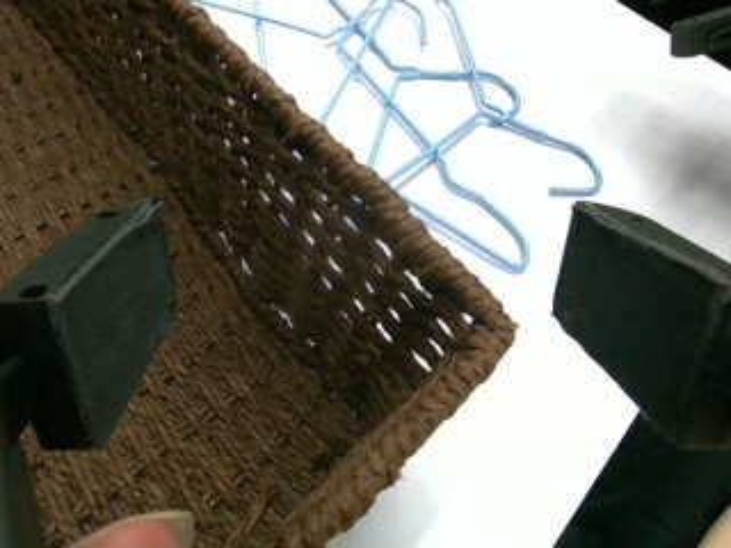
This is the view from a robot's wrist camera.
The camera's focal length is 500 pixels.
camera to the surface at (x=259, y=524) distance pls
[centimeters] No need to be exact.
19 centimeters
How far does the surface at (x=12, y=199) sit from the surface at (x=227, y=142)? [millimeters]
133 millimeters
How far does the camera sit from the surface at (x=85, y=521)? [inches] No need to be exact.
7 inches
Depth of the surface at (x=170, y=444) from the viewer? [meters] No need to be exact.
0.20 meters
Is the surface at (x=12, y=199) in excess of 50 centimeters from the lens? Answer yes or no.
no
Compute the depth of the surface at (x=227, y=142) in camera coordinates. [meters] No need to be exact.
0.19 meters
